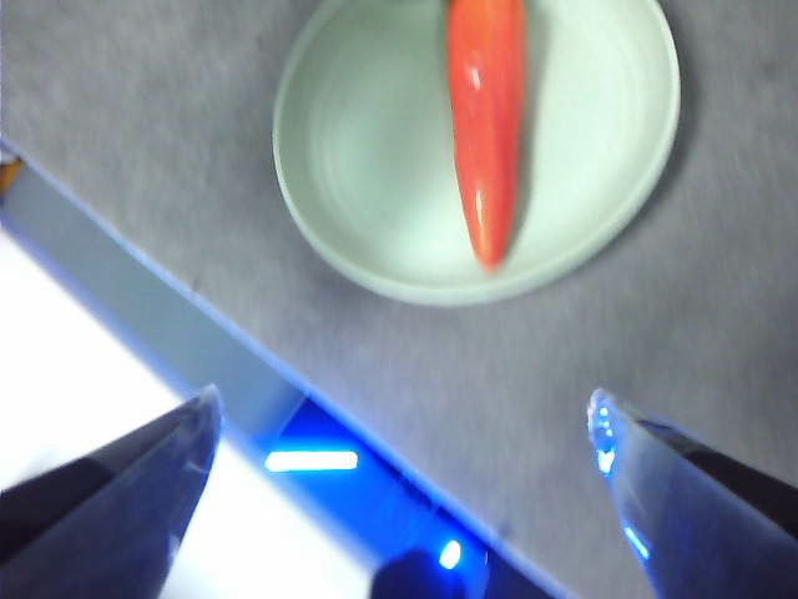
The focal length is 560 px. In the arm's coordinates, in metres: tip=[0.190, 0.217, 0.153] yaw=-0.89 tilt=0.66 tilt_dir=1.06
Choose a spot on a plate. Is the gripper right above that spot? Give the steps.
Plate: at (364, 161)
Going straight down, the gripper lands at: (489, 421)
Error right in the picture ≈ -0.065 m
Error up in the picture ≈ 0.141 m
Picture right, in the arm's axes = (cos(yaw), sin(yaw)) = (cos(-0.89), sin(-0.89)) = (0.629, -0.777)
Picture up, in the arm's axes = (-sin(yaw), cos(yaw)) = (0.777, 0.629)
Move = error right * picture right + error up * picture up = -0.065 * (0.629, -0.777) + 0.141 * (0.777, 0.629) = (0.069, 0.139) m
Target = tip + move = (0.190, 0.217) + (0.069, 0.139) = (0.259, 0.356) m
Distance to move = sqrt(0.069^2 + 0.139^2) = 0.155 m
Lined up (within 0.02 m)? 0.155 >= 0.02, so no
